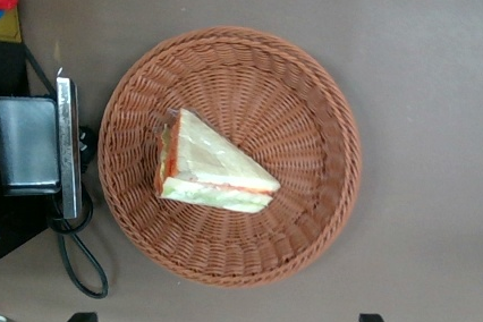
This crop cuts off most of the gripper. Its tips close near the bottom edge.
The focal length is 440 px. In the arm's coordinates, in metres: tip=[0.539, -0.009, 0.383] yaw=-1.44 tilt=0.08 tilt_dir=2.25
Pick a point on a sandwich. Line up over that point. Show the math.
Sandwich: pixel (211, 174)
Where the gripper would land: (272, 159)
Error right in the image ≈ -0.057 m
Error up in the image ≈ 0.000 m
Image right, in the arm's axes = (cos(yaw), sin(yaw)) = (cos(-1.44), sin(-1.44)) = (0.130, -0.991)
Image up, in the arm's axes = (-sin(yaw), cos(yaw)) = (0.991, 0.130)
Move = error right × image right + error up × image up = -0.057 × (0.130, -0.991) + 0.000 × (0.991, 0.130) = (-0.007, 0.056) m
Target = tip + move = (0.539, -0.009) + (-0.007, 0.056) = (0.532, 0.047) m
Length of the move = √((-0.007)² + 0.056²) = 0.056 m
Lined up before moving (within 0.02 m)? 0.056 ≥ 0.02, so no
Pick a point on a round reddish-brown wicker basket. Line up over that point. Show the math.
Round reddish-brown wicker basket: pixel (296, 104)
Where the gripper would land: (272, 159)
Error right in the image ≈ 0.027 m
Error up in the image ≈ 0.063 m
Image right, in the arm's axes = (cos(yaw), sin(yaw)) = (cos(-1.44), sin(-1.44)) = (0.130, -0.991)
Image up, in the arm's axes = (-sin(yaw), cos(yaw)) = (0.991, 0.130)
Move = error right × image right + error up × image up = 0.027 × (0.130, -0.991) + 0.063 × (0.991, 0.130) = (0.066, -0.019) m
Target = tip + move = (0.539, -0.009) + (0.066, -0.019) = (0.605, -0.028) m
Length of the move = √(0.066² + (-0.019)²) = 0.069 m
Lined up before moving (within 0.02 m)? 0.069 ≥ 0.02, so no
